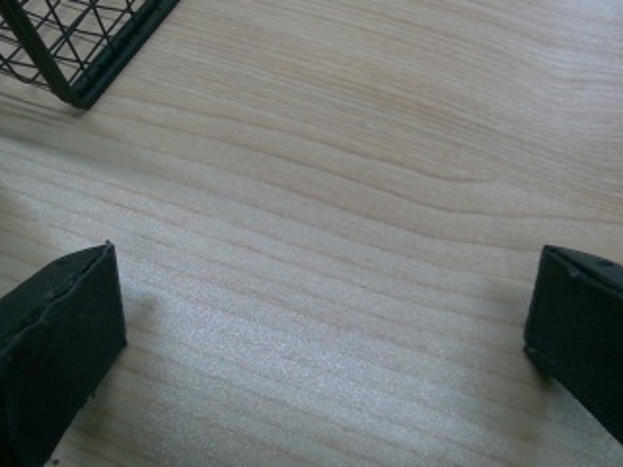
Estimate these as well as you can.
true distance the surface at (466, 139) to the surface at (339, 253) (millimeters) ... 53
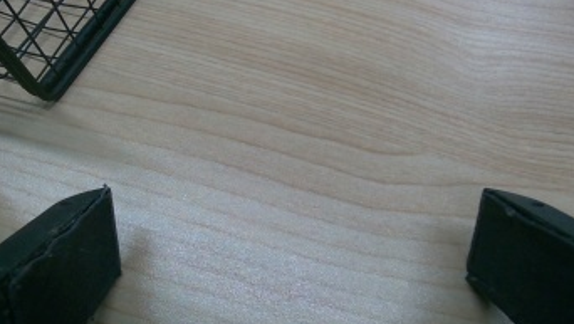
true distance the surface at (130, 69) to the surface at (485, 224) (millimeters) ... 117
